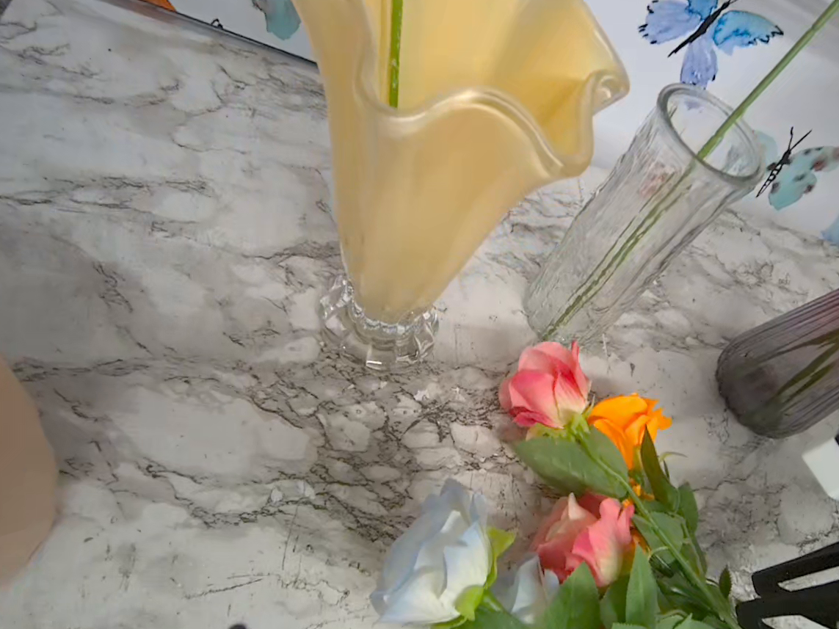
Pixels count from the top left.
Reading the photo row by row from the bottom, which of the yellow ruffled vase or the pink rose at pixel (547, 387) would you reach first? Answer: the pink rose
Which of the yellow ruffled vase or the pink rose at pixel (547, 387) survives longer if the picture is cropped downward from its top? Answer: the pink rose
